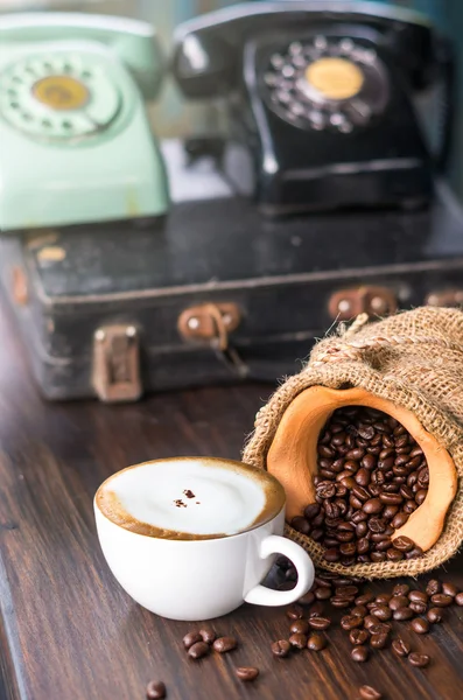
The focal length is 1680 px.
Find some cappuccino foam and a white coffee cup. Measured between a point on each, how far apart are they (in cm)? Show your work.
Cappuccino foam: pixel (190, 498), depth ≈ 78.4 cm
White coffee cup: pixel (197, 537), depth ≈ 75.8 cm
Difference across the image ≈ 1.5 cm
Depth difference = 78.4 - 75.8 = 2.6 cm
Straight-line distance = sqrt(difference across the image^2 + depth difference^2) = sqrt(1.5^2 + 2.6^2) = 3.0 cm
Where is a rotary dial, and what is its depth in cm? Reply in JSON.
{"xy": [327, 84], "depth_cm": 120.6}
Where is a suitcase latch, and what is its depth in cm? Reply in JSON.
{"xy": [117, 363], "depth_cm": 101.9}
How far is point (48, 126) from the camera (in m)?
1.12
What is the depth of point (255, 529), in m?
0.77
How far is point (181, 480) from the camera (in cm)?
79.9
